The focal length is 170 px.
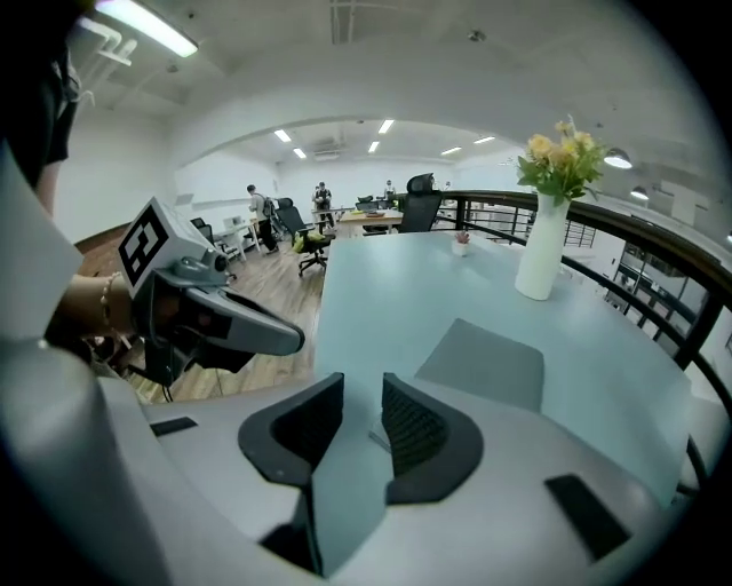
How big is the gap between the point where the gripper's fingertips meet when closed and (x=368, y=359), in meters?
0.134

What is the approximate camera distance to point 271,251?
389.3 cm

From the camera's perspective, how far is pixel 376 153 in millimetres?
4850

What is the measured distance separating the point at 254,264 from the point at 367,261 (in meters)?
3.491

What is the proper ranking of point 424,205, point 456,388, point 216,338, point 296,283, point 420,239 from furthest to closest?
point 296,283 > point 424,205 > point 420,239 > point 456,388 > point 216,338

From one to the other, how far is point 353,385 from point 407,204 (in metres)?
1.647

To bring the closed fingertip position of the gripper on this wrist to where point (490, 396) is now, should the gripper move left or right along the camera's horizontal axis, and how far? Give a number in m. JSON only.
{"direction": "right", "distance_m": 0.150}

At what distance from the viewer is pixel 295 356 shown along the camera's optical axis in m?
1.179

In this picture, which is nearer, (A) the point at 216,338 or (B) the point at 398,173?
(A) the point at 216,338

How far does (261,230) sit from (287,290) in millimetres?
2293

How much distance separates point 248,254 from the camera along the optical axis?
155.25 inches

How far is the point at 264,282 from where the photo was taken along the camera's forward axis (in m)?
2.373

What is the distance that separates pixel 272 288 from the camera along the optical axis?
216.2 centimetres

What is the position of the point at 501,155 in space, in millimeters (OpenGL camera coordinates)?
(3788, 3786, -3314)

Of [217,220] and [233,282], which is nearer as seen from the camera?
[233,282]

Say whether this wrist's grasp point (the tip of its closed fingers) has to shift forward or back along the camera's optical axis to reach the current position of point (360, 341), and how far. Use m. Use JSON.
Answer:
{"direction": "forward", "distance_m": 0.157}

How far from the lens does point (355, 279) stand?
450 millimetres

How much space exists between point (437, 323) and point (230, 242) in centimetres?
464.8

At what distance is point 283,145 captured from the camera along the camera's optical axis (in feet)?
13.111

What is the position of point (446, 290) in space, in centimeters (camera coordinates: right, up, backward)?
(18.8, 0.1, -37.9)

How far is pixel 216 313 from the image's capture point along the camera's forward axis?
10.9 cm

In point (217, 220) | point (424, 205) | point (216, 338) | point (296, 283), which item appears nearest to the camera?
point (216, 338)

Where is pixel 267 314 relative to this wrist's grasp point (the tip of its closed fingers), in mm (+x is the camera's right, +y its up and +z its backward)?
(-87, 31, -44)

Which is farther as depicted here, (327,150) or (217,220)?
(327,150)

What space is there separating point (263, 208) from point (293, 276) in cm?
196.9

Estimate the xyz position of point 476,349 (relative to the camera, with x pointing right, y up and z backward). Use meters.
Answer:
(0.158, -0.085, -0.215)

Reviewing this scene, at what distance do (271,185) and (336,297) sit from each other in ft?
22.131
